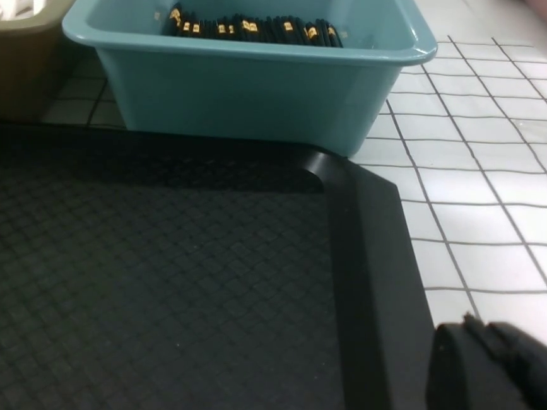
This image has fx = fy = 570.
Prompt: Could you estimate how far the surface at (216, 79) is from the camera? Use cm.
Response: approximately 36.2 centimetres

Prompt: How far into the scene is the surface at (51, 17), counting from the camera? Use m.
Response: approximately 0.357 metres

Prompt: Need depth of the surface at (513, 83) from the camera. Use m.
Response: approximately 0.531 metres

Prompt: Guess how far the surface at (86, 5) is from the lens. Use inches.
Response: approximately 14.3 inches

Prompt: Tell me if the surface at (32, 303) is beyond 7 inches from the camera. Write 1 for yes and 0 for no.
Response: 1

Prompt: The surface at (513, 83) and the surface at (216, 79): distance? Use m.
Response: approximately 0.308 metres

